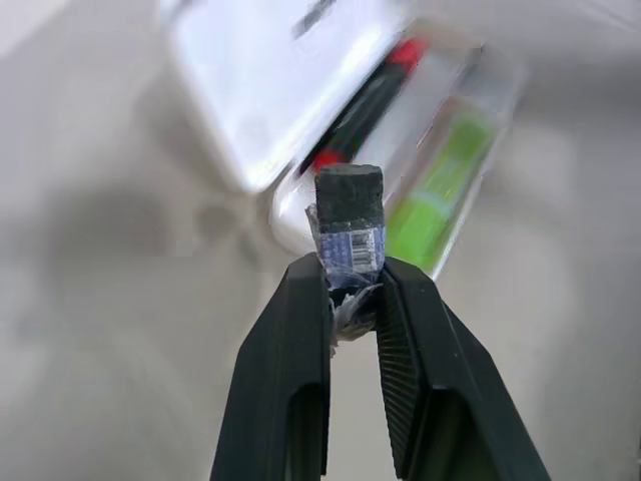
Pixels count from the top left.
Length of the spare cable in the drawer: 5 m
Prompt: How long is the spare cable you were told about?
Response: 5 m

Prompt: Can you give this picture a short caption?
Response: Gripper jaws hold a small wrapped item above a pale surface.

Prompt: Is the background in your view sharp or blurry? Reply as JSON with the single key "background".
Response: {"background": "blurry"}

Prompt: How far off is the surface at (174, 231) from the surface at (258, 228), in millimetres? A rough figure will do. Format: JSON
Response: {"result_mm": 41}

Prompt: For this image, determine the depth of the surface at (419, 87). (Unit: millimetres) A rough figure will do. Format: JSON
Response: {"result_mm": 238}

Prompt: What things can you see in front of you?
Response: I can see two dark gripper jaws, a small dark item in a torn wrapper with a barcode, a white object, and a clear container with a black-and-red item and a bright green item.

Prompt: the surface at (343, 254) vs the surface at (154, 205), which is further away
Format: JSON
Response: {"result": "surface at (154, 205)"}

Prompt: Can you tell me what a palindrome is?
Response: A palindrome is a word or phrase that reads the same forwards and backwards, such as "level".

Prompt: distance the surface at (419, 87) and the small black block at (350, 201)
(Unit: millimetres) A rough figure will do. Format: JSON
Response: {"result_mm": 179}

